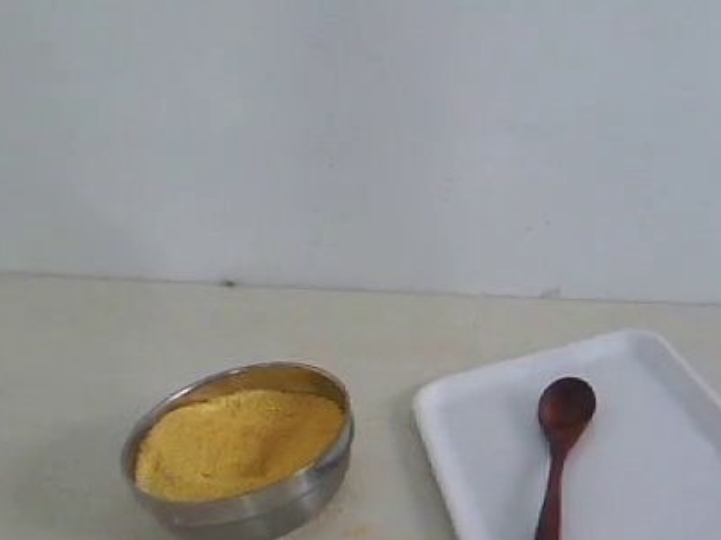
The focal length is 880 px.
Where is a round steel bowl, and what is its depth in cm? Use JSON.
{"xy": [253, 519], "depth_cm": 50.1}
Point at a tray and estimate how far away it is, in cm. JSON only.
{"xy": [686, 519], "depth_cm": 51.6}
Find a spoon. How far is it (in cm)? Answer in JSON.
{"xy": [566, 405], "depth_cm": 60.1}
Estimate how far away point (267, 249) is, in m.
0.810
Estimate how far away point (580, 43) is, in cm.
60.9
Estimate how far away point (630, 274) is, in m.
0.714
